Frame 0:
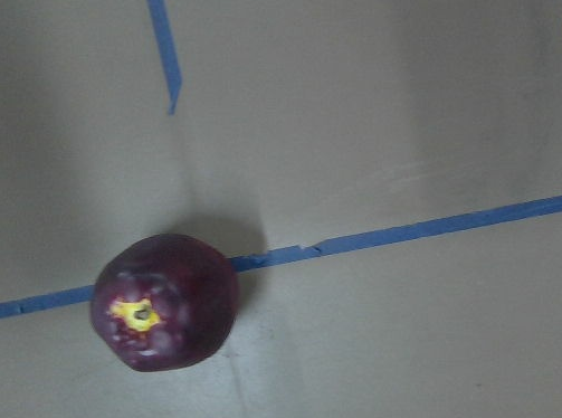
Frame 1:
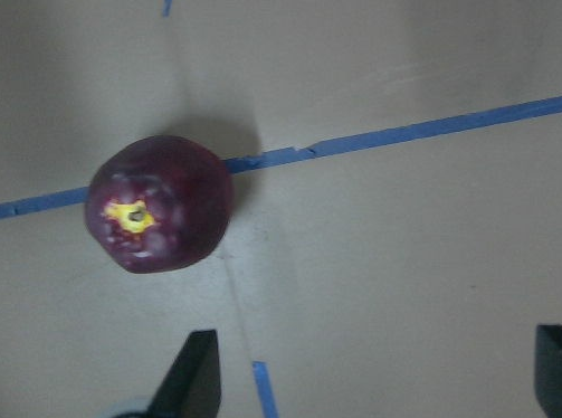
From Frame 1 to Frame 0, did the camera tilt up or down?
Up.

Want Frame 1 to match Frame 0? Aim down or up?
Up.

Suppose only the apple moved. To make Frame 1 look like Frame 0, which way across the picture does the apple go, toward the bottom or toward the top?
Toward the bottom.

